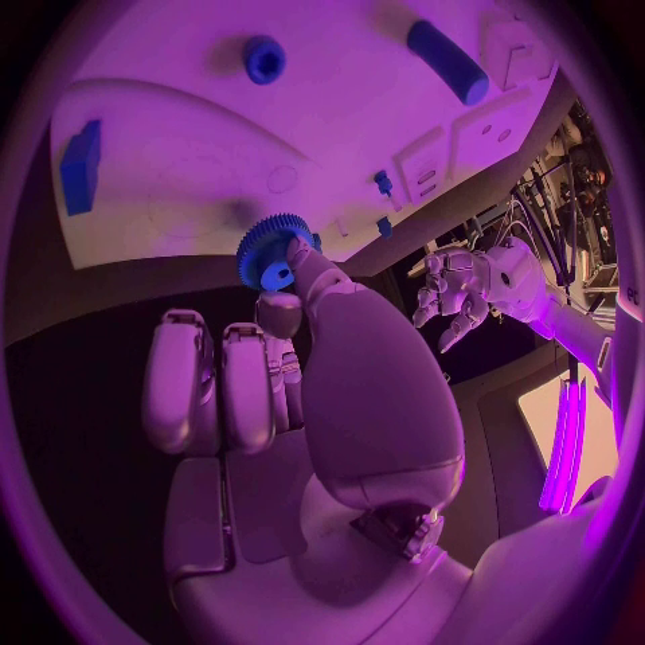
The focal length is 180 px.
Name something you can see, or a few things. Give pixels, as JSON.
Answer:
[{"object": "gear", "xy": [276, 257]}, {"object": "cylinder", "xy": [448, 61]}, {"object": "block", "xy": [81, 164]}]

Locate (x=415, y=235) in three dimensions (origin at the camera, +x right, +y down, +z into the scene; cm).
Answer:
(25.7, -18.2, 41.1)

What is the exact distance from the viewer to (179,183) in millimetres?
73

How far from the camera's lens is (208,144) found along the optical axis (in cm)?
6.5

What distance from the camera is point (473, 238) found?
0.990 m

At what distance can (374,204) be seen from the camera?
19.9cm

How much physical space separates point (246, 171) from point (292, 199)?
0.051 m

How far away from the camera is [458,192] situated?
0.239 metres

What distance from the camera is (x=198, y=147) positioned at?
0.063 m

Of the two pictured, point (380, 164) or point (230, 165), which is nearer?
point (230, 165)

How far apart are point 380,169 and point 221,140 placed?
14.0 cm

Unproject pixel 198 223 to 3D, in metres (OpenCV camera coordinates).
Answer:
(-0.088, -0.058, 0.108)

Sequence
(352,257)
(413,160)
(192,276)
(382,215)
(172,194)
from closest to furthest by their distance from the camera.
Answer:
(172,194) → (413,160) → (192,276) → (382,215) → (352,257)

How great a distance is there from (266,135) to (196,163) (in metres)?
0.040

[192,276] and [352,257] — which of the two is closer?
[192,276]

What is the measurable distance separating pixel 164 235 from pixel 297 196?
108 millimetres

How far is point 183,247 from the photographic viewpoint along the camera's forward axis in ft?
0.393

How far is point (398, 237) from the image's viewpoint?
365 mm
